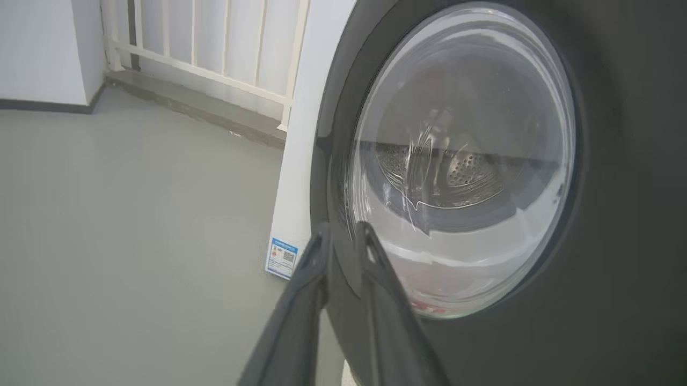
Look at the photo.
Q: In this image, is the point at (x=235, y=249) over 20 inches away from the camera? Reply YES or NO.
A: YES
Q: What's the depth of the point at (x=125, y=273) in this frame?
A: 22.7 inches
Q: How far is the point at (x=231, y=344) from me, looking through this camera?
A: 20.2 inches
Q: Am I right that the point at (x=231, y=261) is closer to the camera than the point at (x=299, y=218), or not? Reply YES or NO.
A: NO
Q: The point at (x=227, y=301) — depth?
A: 23.4 inches
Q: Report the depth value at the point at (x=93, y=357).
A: 16.7 inches
